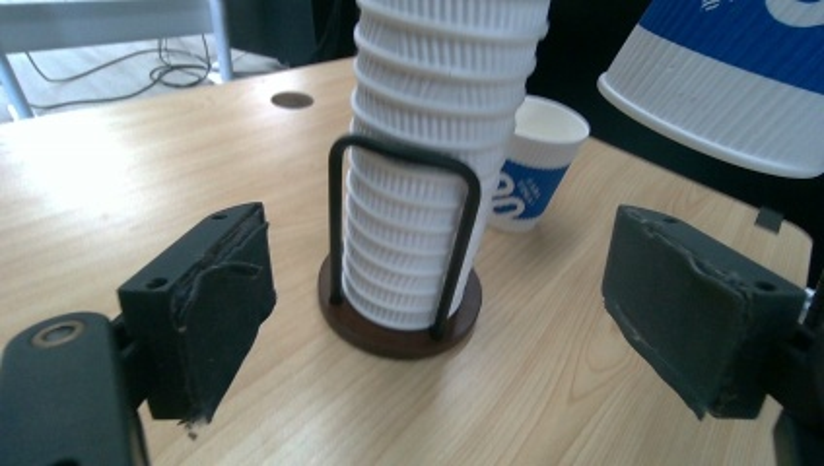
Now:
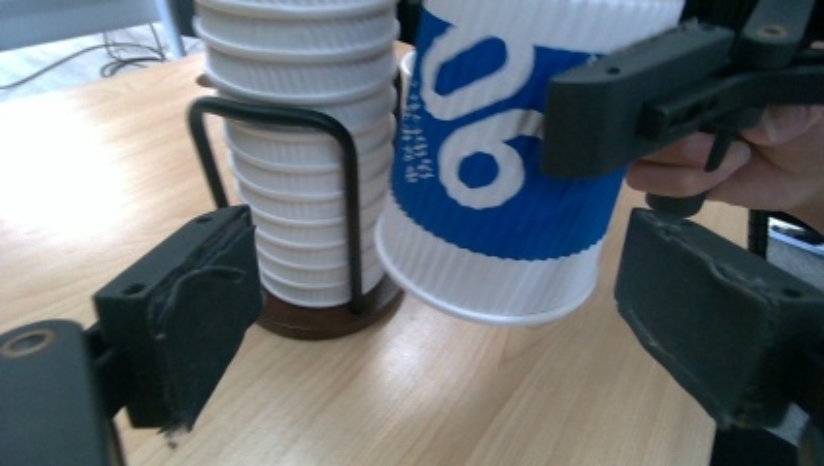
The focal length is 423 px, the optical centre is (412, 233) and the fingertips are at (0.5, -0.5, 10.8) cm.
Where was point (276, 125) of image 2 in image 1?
[414, 165]
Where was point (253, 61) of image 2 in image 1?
[411, 110]
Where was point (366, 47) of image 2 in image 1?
[506, 108]
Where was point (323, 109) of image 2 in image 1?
[459, 156]
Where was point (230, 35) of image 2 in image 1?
[396, 89]
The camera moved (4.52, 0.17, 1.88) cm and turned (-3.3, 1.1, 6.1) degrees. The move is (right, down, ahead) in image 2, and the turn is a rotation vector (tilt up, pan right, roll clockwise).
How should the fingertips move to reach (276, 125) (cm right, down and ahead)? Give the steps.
Same point in image 1: (414, 165)
Lens distortion: small
Without the rotation = (414, 165) rotated by (3.3, -1.1, -6.1) degrees = (397, 140)
Disparity in x = 397 − 276 = 121 px
Pixels from centre = 397 − 412 = -15 px
Depth = (focal length × move right − pixels from centre × move ahead) / disparity = (423 × 4.52 − (-15) × 1.88) / 121 = (1911.96 − (-28.2)) / 121 = 1940.16 / 121 = 16.0 cm
Right of the camera = (x − centre x) × depth / focal length = (276 − 412) × 16.0 / 423 = -5.1 cm
Down from the camera = (y − centre y) × depth / focal length = (125 − 233) × 16.0 / 423 = -4.1 cm
From the fingertips = (right, down, depth) − fingertips = (-5.1, -4.1, 16.0) − (0.5, -0.5, 10.8) = (-5.6, -3.6, 5.2) cm
Would the fingertips close on that exact spot? no
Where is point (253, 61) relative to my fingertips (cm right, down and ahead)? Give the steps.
Same point in image 1: (411, 110)
Lens distortion: small
Without the rotation = (411, 110) rotated by (3.3, -1.1, -6.1) degrees = (388, 84)
Disparity in x = 388 − 253 = 135 px
Pixels from centre = 388 − 412 = -24 px
Depth = (focal length × move right − pixels from centre × move ahead) / disparity = (423 × 4.52 − (-24) × 1.88) / 135 = (1911.96 − (-45.12)) / 135 = 1957.08 / 135 = 14.5 cm
Right of the camera = (x − centre x) × depth / focal length = (253 − 412) × 14.5 / 423 = -5.5 cm
Down from the camera = (y − centre y) × depth / focal length = (61 − 233) × 14.5 / 423 = -5.9 cm
From the fingertips = (right, down, depth) − fingertips = (-5.5, -5.9, 14.5) − (0.5, -0.5, 10.8) = (-6.0, -5.4, 3.7) cm
Would the fingertips close on that exact spot? no
